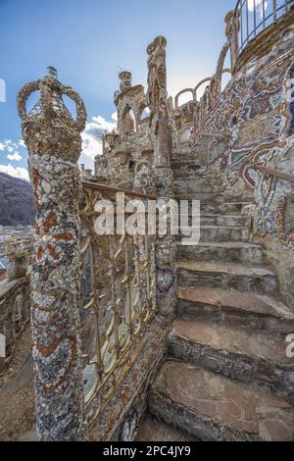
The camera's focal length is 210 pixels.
### What is the real-world size of the decorative column at (56, 256) at its longest?
a. 60.9 inches
b. 37.3 inches
a. 60.9 inches

### Could you estimate how far the decorative column at (56, 256) is from the camera?
a. 68.7 inches
b. 34.0 inches
b. 34.0 inches

